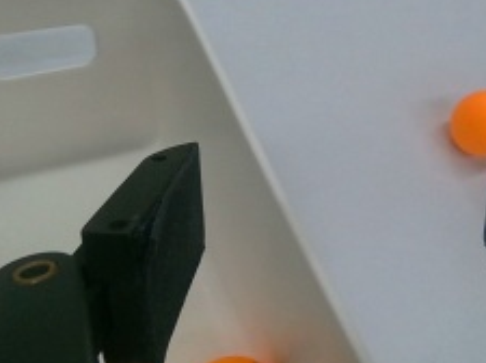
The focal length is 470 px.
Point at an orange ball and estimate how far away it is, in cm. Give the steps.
Position in the image: (484, 126)
Opposite edges: (484, 91), (484, 154)
Apparent size = 154 − 91 = 63 px
Physical size ≈ 3.7 cm
Depth = focal length × physical size / apparent size = 470 × 3.7 / 63 = 27.6 cm
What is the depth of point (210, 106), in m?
0.167
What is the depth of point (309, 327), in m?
0.142
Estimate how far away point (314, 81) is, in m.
0.296
